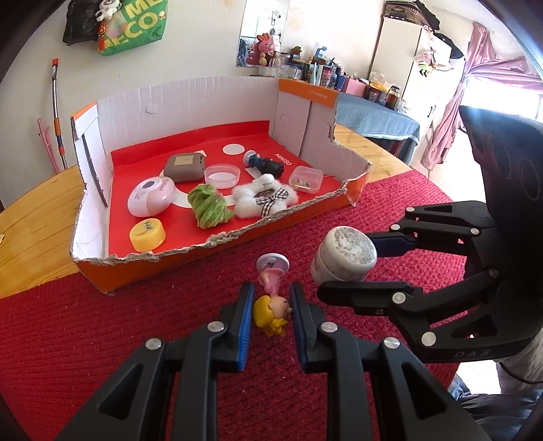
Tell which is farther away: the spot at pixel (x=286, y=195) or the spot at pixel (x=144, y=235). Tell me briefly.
the spot at pixel (x=286, y=195)
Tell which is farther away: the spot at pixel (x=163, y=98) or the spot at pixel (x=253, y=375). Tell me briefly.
the spot at pixel (x=163, y=98)
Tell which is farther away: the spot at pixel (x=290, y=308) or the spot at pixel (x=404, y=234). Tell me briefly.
the spot at pixel (x=404, y=234)
